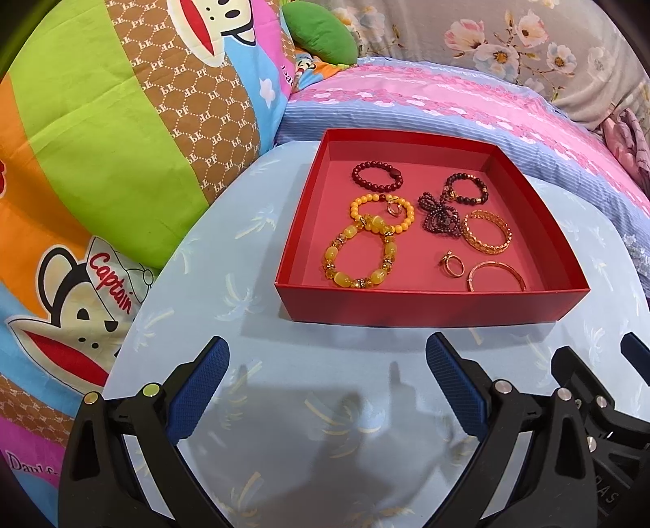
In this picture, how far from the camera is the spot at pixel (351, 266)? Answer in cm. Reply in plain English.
Estimated at 20.7 centimetres.
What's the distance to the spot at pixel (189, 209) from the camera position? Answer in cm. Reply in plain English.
Estimated at 26.1 centimetres.
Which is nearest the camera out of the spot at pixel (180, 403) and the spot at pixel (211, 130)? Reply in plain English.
It looks like the spot at pixel (180, 403) is nearer.
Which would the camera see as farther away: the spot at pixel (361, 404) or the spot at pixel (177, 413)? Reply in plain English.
Farther: the spot at pixel (361, 404)
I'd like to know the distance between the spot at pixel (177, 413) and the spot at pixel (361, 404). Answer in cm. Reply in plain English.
Somewhere around 11.5 centimetres.
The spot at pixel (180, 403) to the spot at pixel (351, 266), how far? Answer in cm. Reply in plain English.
Around 16.5 centimetres.
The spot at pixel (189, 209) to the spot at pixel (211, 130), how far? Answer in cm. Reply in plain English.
Just about 10.6 centimetres.
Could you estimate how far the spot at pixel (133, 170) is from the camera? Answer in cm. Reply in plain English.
It's 18.4 centimetres away.
